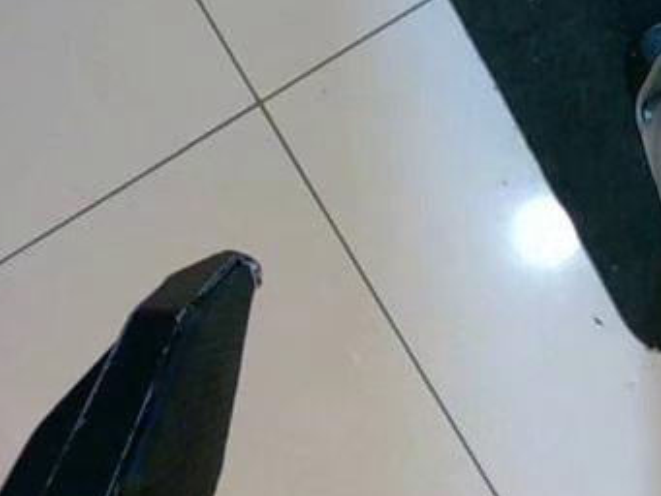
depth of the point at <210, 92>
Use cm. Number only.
66.2
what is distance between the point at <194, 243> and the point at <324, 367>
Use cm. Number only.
15.6
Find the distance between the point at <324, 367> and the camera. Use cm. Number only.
70.7
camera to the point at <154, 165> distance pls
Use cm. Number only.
69.3
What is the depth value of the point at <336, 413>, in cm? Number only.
71.7
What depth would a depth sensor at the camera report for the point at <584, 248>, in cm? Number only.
62.0
